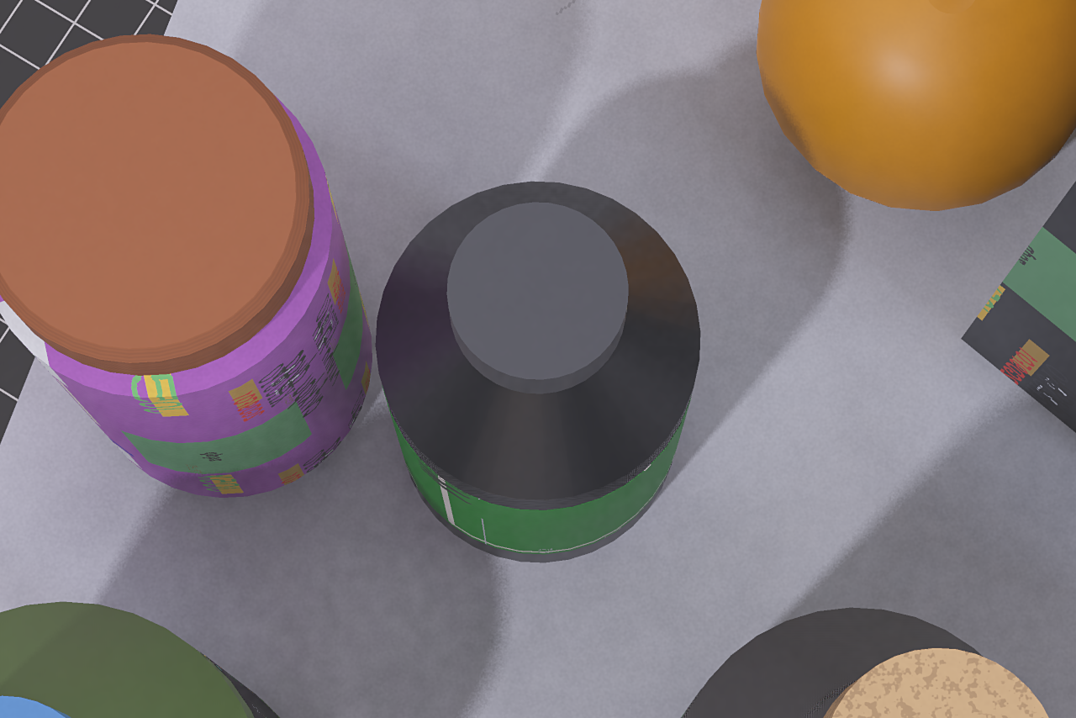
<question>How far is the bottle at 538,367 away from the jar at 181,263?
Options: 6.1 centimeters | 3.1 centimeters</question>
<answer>6.1 centimeters</answer>
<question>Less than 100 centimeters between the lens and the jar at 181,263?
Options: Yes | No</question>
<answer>Yes</answer>
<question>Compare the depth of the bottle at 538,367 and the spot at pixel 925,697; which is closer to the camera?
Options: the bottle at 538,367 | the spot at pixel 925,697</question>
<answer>the spot at pixel 925,697</answer>
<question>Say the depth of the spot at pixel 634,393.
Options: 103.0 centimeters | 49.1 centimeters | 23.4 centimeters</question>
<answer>49.1 centimeters</answer>
